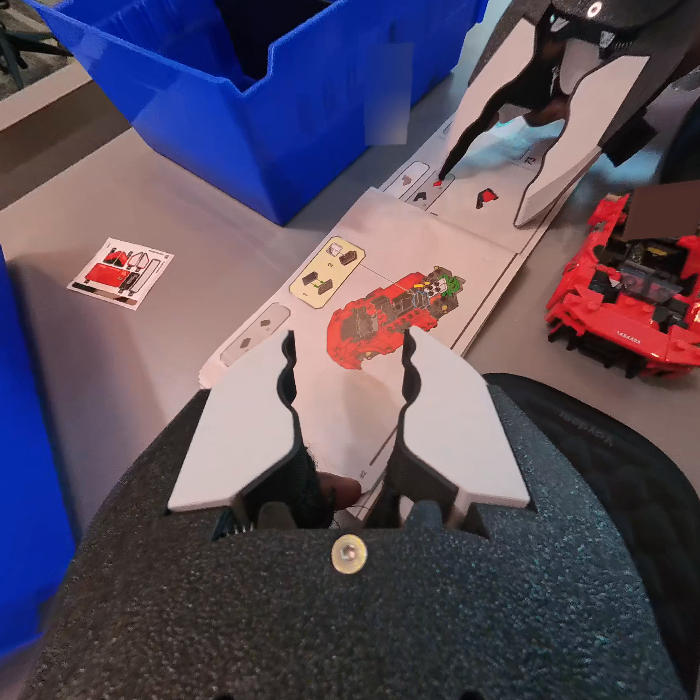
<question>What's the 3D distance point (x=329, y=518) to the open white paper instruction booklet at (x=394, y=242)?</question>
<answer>18.0cm</answer>
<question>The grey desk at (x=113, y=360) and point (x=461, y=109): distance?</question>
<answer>30.1cm</answer>
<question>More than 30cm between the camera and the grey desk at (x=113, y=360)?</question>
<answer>no</answer>
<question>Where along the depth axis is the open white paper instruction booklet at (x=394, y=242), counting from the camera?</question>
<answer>21.3cm</answer>
